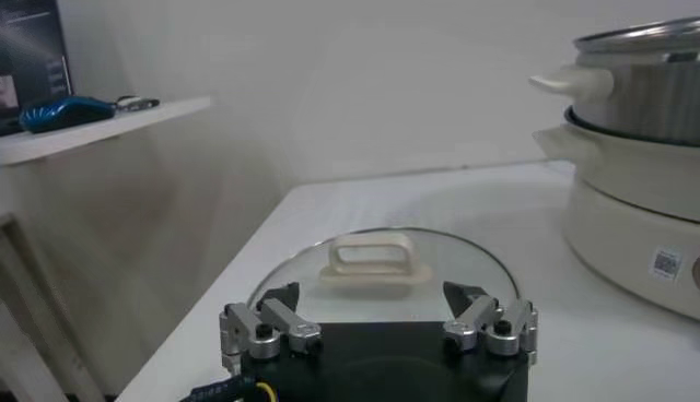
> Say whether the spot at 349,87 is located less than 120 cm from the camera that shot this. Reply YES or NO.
YES
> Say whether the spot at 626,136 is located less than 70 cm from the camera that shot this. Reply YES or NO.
YES
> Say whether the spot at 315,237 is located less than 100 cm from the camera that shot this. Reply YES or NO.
YES
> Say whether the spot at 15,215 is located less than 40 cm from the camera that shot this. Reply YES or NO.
NO
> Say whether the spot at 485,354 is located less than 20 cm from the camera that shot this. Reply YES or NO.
YES
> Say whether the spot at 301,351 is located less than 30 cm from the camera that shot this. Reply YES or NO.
YES
